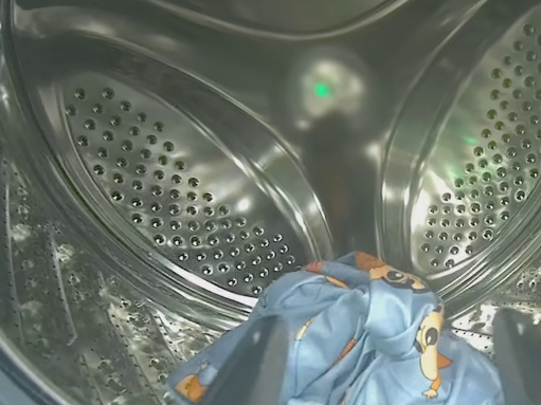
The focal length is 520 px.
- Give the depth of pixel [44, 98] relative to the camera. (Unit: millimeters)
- 486 mm
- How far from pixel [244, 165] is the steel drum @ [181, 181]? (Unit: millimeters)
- 58 mm
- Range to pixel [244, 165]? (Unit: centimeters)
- 49.0 cm
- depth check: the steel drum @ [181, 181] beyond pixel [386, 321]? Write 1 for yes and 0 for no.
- 1
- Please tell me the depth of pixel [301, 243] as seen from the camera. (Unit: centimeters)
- 50.0 cm
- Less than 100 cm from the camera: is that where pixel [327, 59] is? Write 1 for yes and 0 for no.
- 1
